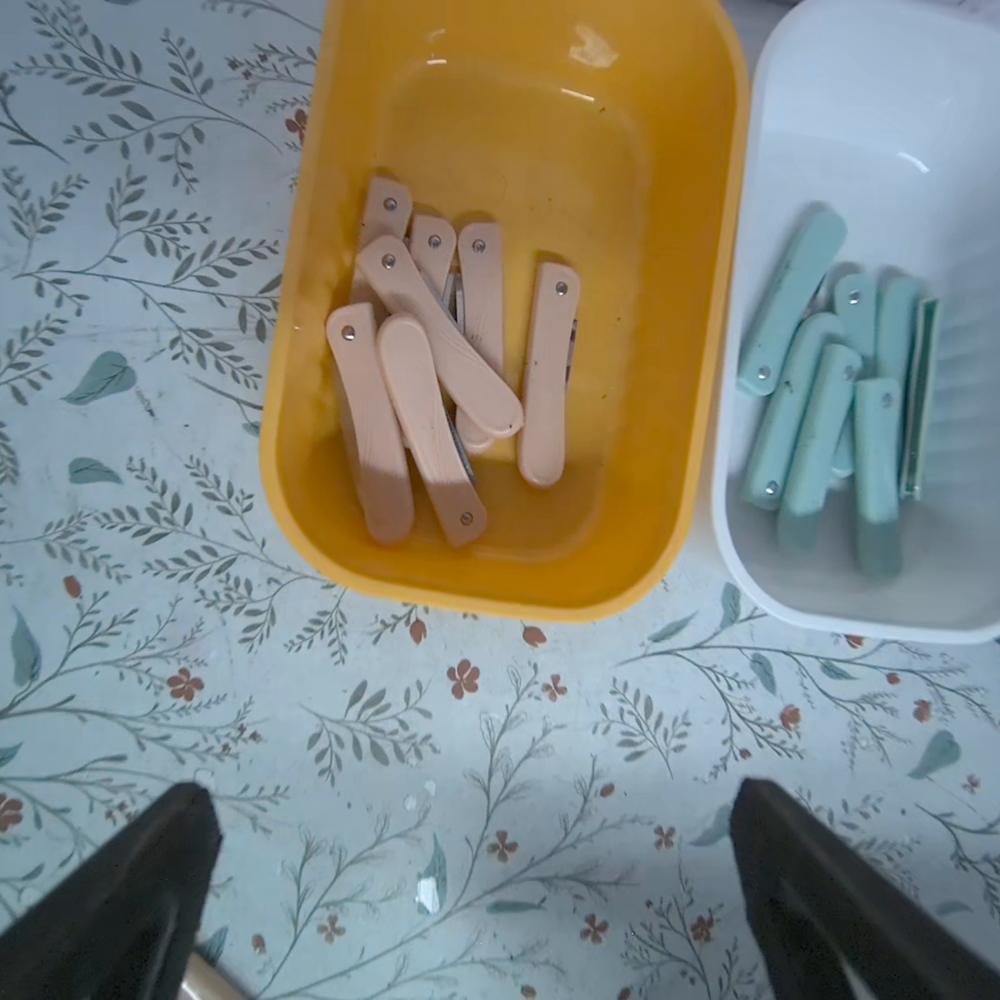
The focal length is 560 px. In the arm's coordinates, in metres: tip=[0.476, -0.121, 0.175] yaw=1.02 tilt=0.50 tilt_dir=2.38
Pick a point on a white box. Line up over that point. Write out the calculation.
White box: at (982, 129)
Where the gripper would land: (448, 616)
Error right in the image ≈ 0.255 m
Error up in the image ≈ 0.218 m
Image right, in the arm's axes = (cos(yaw), sin(yaw)) = (cos(1.02), sin(1.02)) = (0.523, 0.852)
Image up, in the arm's axes = (-sin(yaw), cos(yaw)) = (-0.852, 0.523)
Move = error right × image right + error up × image up = 0.255 × (0.523, 0.852) + 0.218 × (-0.852, 0.523) = (-0.052, 0.331) m
Target = tip + move = (0.476, -0.121) + (-0.052, 0.331) = (0.424, 0.210) m
Length of the move = √((-0.052)² + 0.331²) = 0.335 m
Already lined up (within 0.02 m)? 0.335 ≥ 0.02, so no
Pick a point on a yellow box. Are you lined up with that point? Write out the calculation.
Yellow box: at (714, 260)
Where the gripper would land: (448, 616)
Error right in the image ≈ 0.102 m
Error up in the image ≈ 0.140 m
Image right, in the arm's axes = (cos(yaw), sin(yaw)) = (cos(1.02), sin(1.02)) = (0.523, 0.852)
Image up, in the arm's axes = (-sin(yaw), cos(yaw)) = (-0.852, 0.523)
Move = error right × image right + error up × image up = 0.102 × (0.523, 0.852) + 0.140 × (-0.852, 0.523) = (-0.066, 0.160) m
Target = tip + move = (0.476, -0.121) + (-0.066, 0.160) = (0.410, 0.039) m
Length of the move = √((-0.066)² + 0.160²) = 0.173 m
Lined up (within 0.02 m)? 0.173 ≥ 0.02, so no
